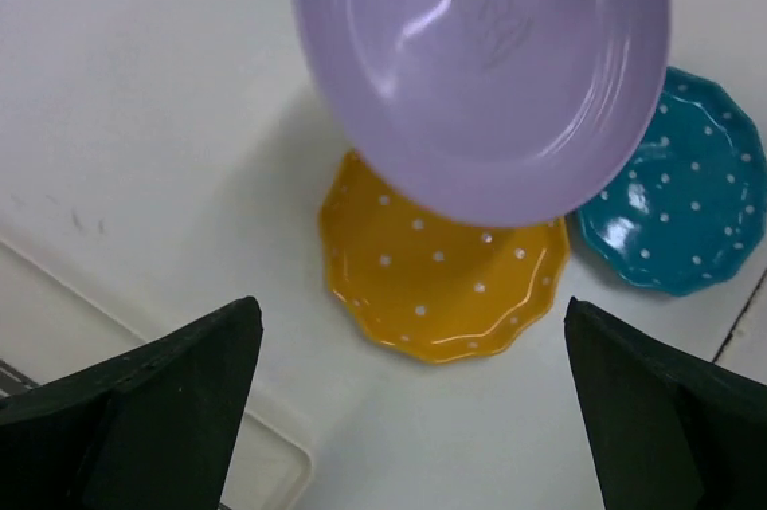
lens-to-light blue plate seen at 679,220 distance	45.8 cm
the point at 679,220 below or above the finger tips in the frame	above
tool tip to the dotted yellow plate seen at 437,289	26.3 cm
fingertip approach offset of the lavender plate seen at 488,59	15.0 cm
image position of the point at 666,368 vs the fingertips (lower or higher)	lower
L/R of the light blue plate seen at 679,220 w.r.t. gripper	right
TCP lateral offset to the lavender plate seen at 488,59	right by 3.4 cm
